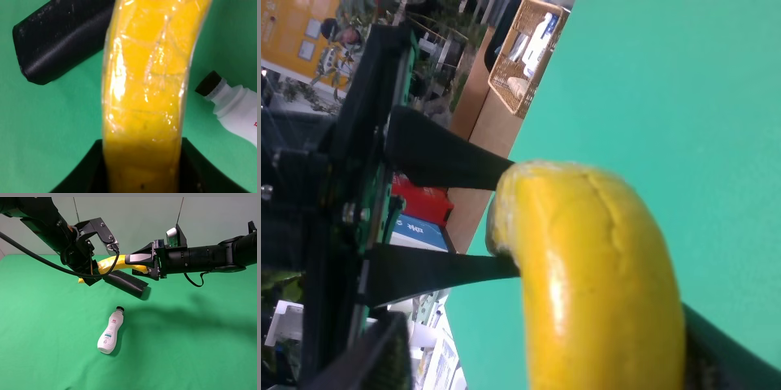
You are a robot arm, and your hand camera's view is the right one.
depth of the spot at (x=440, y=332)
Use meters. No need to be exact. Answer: Looks like 1.34 meters.
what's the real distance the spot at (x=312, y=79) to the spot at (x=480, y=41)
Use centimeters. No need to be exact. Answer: It's about 155 centimeters.
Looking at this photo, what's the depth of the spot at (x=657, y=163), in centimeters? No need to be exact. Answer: I'd say 40 centimeters.
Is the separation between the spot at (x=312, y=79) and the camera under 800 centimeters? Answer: Yes.
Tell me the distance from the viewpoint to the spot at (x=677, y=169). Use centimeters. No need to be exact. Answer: I'd say 37 centimeters.
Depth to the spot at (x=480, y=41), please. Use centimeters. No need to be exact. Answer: About 474 centimeters from the camera.
